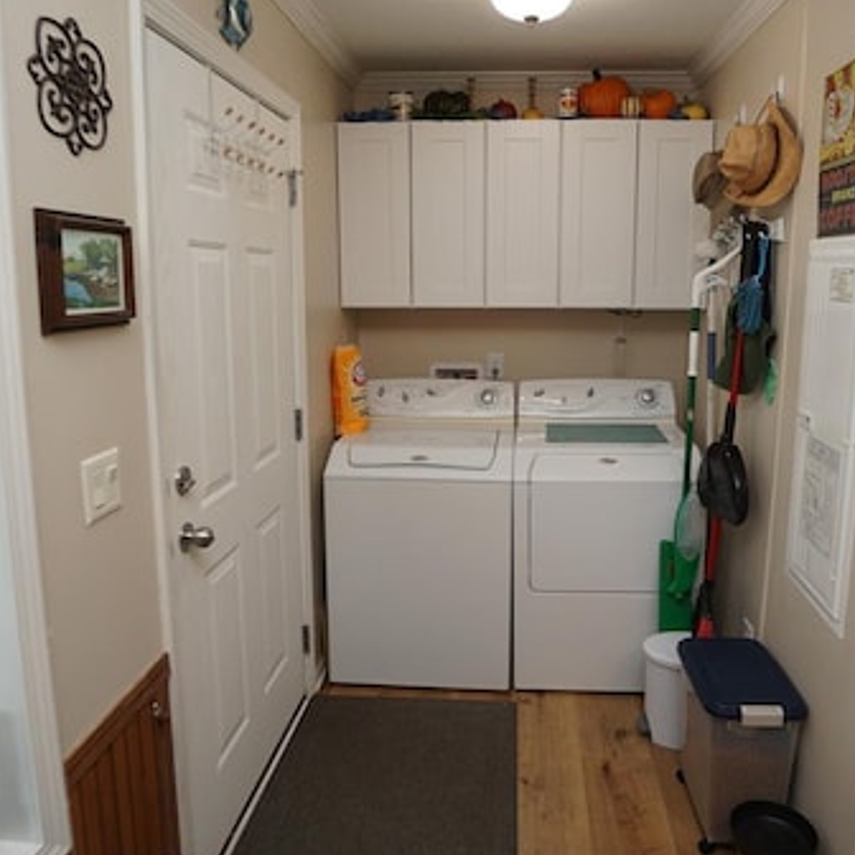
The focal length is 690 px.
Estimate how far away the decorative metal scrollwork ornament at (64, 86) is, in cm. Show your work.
Edge pixels: (46, 16), (80, 156)
Real size ≈ 23.7 cm
Apparent size = √((80 - 46)² + (156 - 16)²) = 144 px
Depth = focal length × real size / apparent size = 690 × 23.7 / 144 = 113.6 cm
